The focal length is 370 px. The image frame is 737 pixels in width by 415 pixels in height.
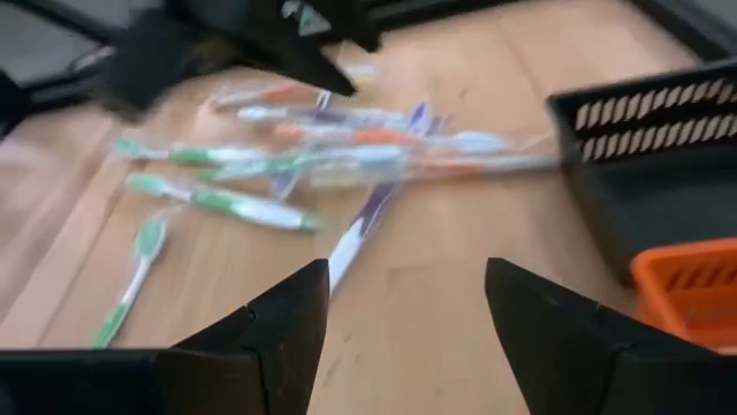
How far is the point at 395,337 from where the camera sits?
7.74 inches

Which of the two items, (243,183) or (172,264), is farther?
(243,183)

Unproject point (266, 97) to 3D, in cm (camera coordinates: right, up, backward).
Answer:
(-10.7, 11.6, -38.4)

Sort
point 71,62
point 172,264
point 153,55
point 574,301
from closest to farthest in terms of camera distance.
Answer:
point 574,301
point 153,55
point 172,264
point 71,62

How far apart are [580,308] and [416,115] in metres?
0.26

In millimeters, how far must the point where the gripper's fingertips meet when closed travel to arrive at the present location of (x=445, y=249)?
120

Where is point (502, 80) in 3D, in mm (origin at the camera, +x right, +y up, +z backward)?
(114, 112, -320)

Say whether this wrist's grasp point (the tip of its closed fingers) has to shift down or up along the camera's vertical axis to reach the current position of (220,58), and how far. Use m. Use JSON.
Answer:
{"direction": "up", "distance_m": 0.085}

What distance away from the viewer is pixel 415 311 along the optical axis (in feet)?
0.67

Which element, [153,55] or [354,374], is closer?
[153,55]

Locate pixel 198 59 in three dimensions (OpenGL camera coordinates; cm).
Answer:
(-6.6, 5.8, -14.2)

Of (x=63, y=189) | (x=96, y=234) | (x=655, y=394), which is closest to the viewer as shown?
(x=655, y=394)

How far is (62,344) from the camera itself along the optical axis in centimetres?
24.0

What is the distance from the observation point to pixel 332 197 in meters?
0.27

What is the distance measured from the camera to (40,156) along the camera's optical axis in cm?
41.2

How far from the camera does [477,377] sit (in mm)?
176

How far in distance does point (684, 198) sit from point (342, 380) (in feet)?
0.71

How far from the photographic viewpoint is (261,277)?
240mm

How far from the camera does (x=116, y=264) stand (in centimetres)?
27.7

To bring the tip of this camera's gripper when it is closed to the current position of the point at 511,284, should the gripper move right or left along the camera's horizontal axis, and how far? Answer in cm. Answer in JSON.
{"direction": "right", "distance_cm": 2.3}

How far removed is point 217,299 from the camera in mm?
237

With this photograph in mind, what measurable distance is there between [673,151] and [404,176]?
0.550ft

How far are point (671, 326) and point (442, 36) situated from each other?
0.35 m

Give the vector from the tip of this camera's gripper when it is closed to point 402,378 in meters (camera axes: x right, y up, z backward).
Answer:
(0.005, -0.065, -0.073)

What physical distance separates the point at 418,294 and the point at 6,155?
518mm

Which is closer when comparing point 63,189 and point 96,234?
point 96,234

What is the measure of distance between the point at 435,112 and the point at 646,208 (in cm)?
16.4
